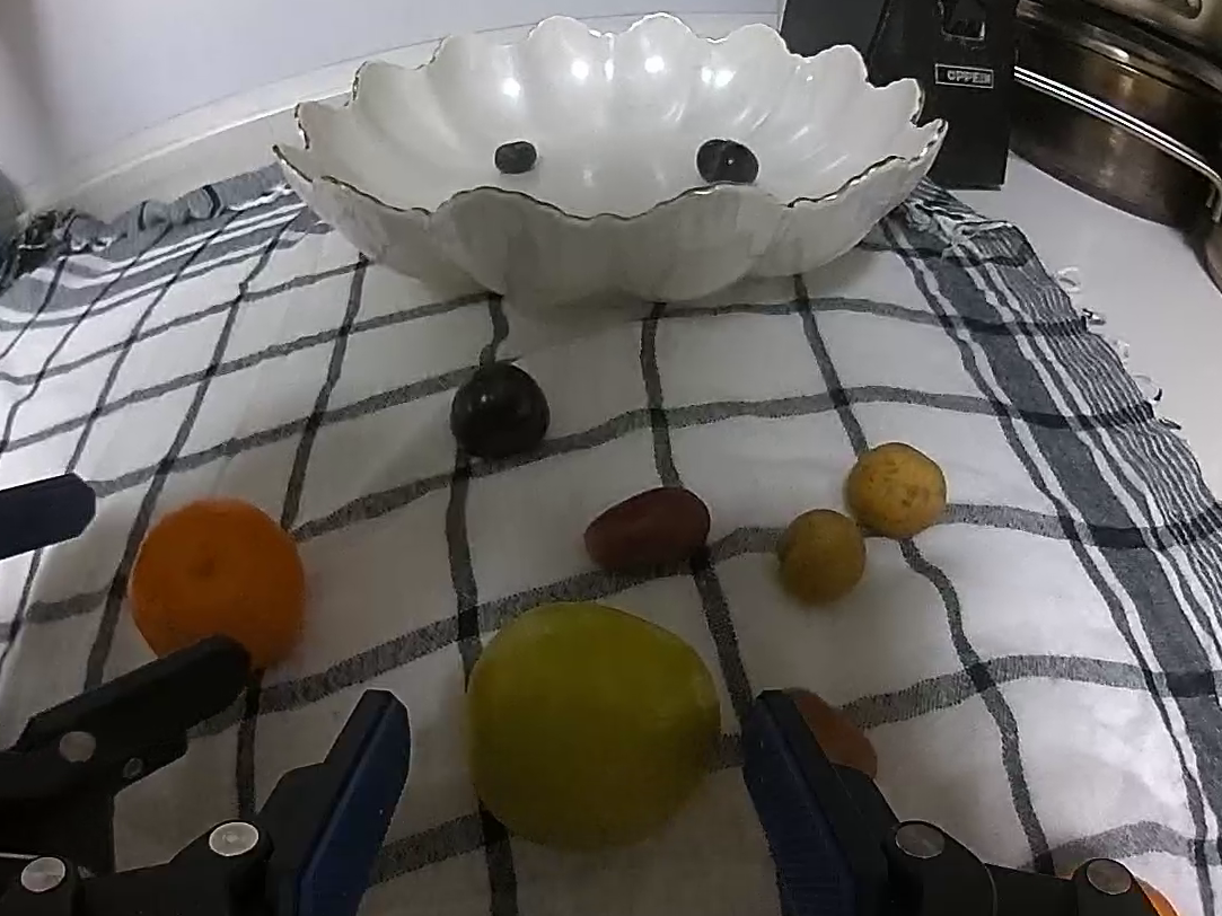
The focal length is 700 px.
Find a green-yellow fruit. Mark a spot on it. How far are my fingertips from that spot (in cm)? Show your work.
Where the fingertips would meet: pixel (582, 706), depth ≈ 12.9 cm
Green-yellow fruit: pixel (594, 718), depth ≈ 11.0 cm
Ahead = object depth - fingertip depth = 11.0 - 12.9 = -1.9 cm
Right of the fingertips ≈ 0.2 cm
Down from the fingertips ≈ -0.3 cm
Distance = sqrt(ahead^2 + right^2 + down^2) = sqrt((-1.9)^2 + 0.2^2 + (-0.3)^2) = 1.9 cm
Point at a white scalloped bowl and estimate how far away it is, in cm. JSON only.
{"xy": [643, 132], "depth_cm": 34.3}
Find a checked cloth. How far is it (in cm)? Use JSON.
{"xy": [1075, 672], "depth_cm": 14.2}
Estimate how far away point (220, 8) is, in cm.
31.5
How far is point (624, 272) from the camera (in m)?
0.203
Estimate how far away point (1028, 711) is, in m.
0.138
